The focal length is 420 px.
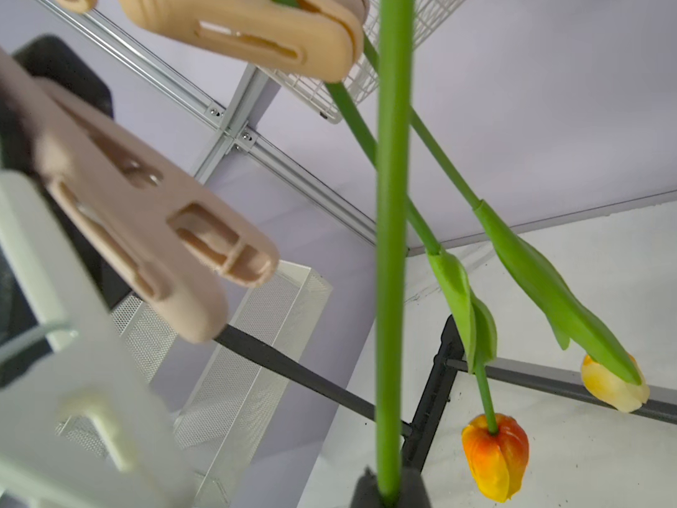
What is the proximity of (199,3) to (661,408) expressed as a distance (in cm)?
37.2

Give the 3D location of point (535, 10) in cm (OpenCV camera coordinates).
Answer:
(16.7, -19.0, 33.6)

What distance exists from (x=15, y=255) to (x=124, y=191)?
0.072 ft

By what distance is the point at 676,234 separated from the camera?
359 mm

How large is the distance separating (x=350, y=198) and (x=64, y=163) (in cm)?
72.5

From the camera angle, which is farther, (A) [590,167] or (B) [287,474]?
(B) [287,474]

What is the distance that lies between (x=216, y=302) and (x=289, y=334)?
0.548m

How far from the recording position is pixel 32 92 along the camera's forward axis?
84 mm

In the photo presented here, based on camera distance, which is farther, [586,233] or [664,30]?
[586,233]

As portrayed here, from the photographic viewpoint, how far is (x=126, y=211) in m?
0.082

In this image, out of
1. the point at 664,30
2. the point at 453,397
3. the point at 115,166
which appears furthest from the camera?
the point at 453,397

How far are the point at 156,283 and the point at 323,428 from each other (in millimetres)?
768

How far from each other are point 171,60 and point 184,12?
67.4cm

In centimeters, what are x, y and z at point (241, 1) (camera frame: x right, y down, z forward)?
(-2.1, -5.2, 9.6)

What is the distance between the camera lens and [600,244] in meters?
0.426

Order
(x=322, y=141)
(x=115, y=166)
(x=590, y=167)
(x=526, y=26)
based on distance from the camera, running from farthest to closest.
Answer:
(x=322, y=141), (x=590, y=167), (x=526, y=26), (x=115, y=166)

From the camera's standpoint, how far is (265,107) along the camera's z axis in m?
0.675

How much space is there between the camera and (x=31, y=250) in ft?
0.272

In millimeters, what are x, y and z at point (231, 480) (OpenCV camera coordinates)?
(-140, 287, 583)

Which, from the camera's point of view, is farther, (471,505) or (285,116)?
(285,116)

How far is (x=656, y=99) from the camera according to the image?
33.9 cm

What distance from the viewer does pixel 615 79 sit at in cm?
34.5

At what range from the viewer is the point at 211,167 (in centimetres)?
73.6
